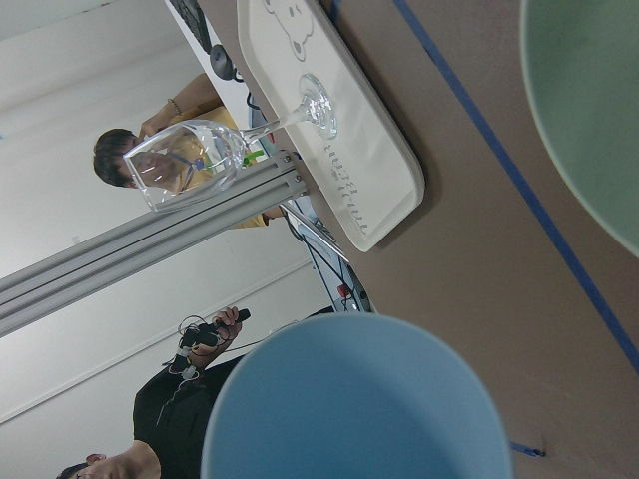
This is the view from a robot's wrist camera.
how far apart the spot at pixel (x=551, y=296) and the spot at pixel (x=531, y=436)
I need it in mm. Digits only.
181

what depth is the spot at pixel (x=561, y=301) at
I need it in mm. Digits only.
286

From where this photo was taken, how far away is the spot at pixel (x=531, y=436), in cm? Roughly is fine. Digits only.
41

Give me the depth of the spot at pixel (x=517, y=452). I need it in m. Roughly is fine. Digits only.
0.45

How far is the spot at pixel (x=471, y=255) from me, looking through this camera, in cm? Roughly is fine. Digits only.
36

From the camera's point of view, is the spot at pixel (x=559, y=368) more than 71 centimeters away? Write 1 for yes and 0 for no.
0

